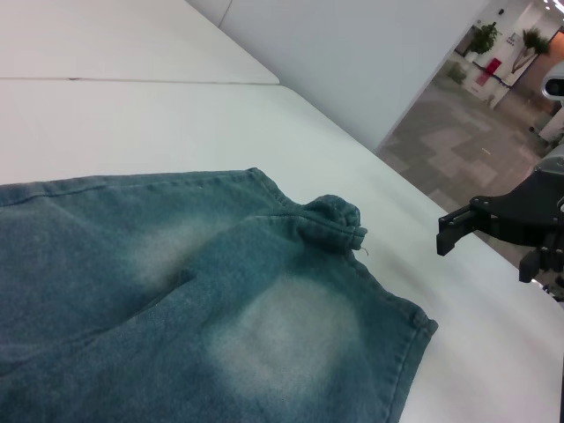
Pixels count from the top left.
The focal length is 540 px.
Query: what depth is the spot at pixel x=348, y=135 at
Round it.
Result: Approx. 35 in
Query: What's the range from the camera to the spot at pixel x=351, y=279? Round it.
Result: Approx. 20 in
Query: How distant is the spot at pixel x=534, y=400 from the hem at x=413, y=350? Round it.
Result: Approx. 6 in
Query: How much is the distance from the spot at pixel x=283, y=194 to the spot at pixel x=367, y=178? Round it.
Result: Approx. 9 in
Query: How far do you reckon the spot at pixel x=512, y=175 is from the spot at pixel x=446, y=349? Round it.
Result: Approx. 164 in
Query: Compute the depth of the spot at pixel x=512, y=175 in camera coordinates. Round it.
Result: Approx. 169 in
